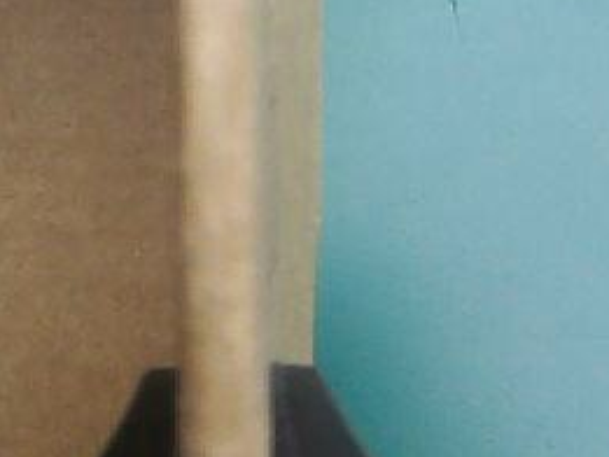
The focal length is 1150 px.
**Question:** What's the as-the-crow-flies distance from the point at x=477, y=355 to the point at x=87, y=50?
1: 116 mm 2: 34 mm 3: 215 mm 4: 62 mm
**Answer:** 3

**Question:** What's the as-the-crow-flies distance from the point at x=323, y=425 to the point at x=486, y=148?
1: 62 mm 2: 158 mm 3: 99 mm 4: 253 mm
**Answer:** 4

**Question:** What's the as-the-crow-flies distance from the point at x=423, y=141 to the point at x=442, y=278?
1: 64 mm 2: 28 mm 3: 43 mm
**Answer:** 3

**Question:** What's the front-to-back distance from the point at x=234, y=369 to the point at x=442, y=278, relative to the camera?
1: 273 mm 2: 406 mm
**Answer:** 1

**Question:** Find the distance between the point at x=486, y=148 and the camera.
1: 351 mm 2: 247 mm
**Answer:** 1

**Question:** From the camera's point of view, which is nearer: the point at x=477, y=355 or the point at x=323, y=425?
1: the point at x=477, y=355 2: the point at x=323, y=425
**Answer:** 2

